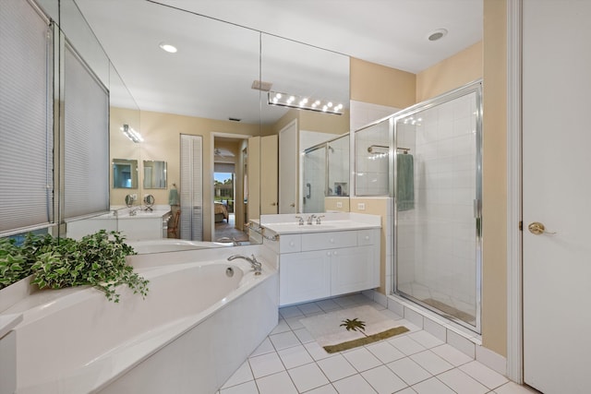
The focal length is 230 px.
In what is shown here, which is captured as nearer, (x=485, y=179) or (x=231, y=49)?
(x=485, y=179)

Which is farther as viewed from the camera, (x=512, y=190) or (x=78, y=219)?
(x=78, y=219)

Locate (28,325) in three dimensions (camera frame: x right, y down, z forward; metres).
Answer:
(-1.23, 0.59, 1.04)

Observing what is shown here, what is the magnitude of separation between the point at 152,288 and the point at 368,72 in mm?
3070

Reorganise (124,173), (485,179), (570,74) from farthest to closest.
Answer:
1. (124,173)
2. (485,179)
3. (570,74)

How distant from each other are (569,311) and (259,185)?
7.34 ft

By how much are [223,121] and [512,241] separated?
2.39 metres

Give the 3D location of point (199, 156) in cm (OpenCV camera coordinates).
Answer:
(-90, -38, 213)

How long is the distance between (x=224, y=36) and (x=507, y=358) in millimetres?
3185

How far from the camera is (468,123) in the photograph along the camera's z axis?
7.12 feet

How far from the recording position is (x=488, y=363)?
57.8 inches

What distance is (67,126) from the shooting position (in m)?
1.65

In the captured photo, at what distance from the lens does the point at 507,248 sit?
137 cm

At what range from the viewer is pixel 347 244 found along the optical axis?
218 cm

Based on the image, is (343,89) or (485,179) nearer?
(485,179)

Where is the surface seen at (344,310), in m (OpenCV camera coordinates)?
(0.48, 1.11, 2.21)

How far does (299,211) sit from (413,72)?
2.32 m

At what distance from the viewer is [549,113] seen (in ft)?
4.00

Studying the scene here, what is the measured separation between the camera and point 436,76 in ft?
8.87

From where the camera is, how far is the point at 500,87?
1406mm

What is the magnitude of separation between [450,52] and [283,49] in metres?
1.80

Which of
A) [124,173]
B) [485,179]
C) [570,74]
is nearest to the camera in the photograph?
[570,74]

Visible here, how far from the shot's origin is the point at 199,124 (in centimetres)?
215
